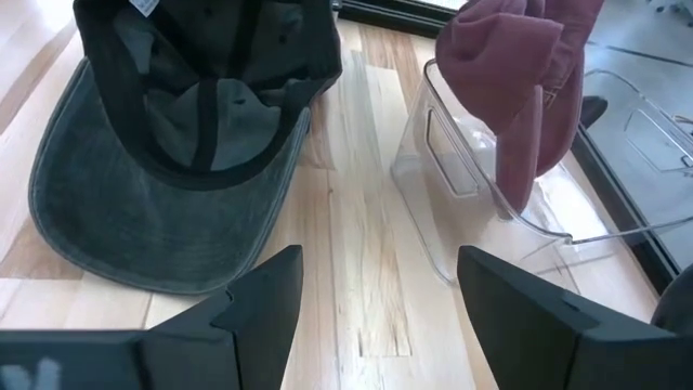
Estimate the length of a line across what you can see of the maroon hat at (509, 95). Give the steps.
Actual size ≈ 7.9 cm
Endpoints: (446, 82), (578, 109)
Size in the image = √((578 − 446)² + (109 − 82)²) = 135 px
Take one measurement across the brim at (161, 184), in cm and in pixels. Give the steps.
Actual size ≈ 14.3 cm
Endpoints: (37, 158), (278, 210)
Size in the image = √((278 − 37)² + (210 − 158)²) = 247 px
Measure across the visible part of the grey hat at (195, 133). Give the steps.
Actual size ≈ 15.0 cm
Endpoints: (60, 100), (295, 159)
Size in the image = √((295 − 60)² + (159 − 100)²) = 242 px
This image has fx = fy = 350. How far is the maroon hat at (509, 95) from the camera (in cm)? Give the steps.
Depth = focal length × actual size / size in the image = 350 × 7.9 / 135 = 20.5 cm
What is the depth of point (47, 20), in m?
0.35
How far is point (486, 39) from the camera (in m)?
0.20
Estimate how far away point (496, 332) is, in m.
0.08
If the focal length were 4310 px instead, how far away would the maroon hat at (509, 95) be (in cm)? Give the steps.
Depth = focal length × actual size / size in the image = 4310 × 7.9 / 135 = 252.2 cm
